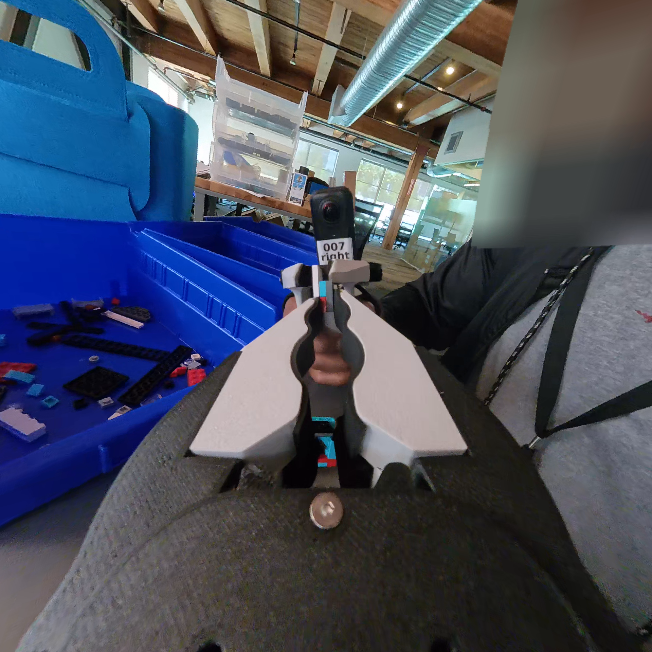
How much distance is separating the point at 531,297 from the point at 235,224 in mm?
643

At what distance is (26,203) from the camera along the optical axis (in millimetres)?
382

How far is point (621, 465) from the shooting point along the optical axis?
0.686 feet

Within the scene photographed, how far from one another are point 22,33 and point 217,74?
5041mm

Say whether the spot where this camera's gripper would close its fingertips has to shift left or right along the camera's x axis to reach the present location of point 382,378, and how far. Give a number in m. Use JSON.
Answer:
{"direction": "right", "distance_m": 0.017}

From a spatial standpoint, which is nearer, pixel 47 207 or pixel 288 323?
pixel 288 323

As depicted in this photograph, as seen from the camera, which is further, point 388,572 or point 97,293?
point 97,293

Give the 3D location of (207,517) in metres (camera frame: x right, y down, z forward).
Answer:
(-0.021, 0.035, 0.049)

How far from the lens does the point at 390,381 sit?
0.270ft

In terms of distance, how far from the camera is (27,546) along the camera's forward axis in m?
0.15

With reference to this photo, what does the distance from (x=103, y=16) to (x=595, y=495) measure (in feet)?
27.38

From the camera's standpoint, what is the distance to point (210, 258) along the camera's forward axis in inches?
14.29

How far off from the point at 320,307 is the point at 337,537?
95 millimetres

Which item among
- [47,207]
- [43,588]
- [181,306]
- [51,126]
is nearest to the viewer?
[43,588]

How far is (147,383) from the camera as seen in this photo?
257mm

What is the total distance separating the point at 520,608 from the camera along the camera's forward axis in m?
0.04

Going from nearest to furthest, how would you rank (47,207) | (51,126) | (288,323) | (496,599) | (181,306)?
(496,599), (288,323), (181,306), (51,126), (47,207)

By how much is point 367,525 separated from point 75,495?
0.716 ft

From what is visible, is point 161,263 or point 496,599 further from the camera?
point 161,263

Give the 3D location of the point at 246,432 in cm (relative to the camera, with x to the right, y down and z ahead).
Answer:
(-2.0, 2.7, 6.8)

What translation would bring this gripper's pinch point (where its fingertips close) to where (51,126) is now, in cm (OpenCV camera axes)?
(-35.7, -24.4, 20.4)

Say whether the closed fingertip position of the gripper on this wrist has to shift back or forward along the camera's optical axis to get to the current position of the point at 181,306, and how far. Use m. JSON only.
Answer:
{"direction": "forward", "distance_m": 0.175}

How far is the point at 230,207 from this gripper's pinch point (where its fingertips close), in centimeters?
412.1

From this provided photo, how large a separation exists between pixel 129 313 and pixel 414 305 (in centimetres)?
41.9

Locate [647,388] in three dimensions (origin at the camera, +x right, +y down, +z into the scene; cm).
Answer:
(23.8, 4.6, 20.3)

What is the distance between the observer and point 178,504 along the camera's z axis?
0.06 metres

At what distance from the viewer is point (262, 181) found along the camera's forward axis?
4.852ft
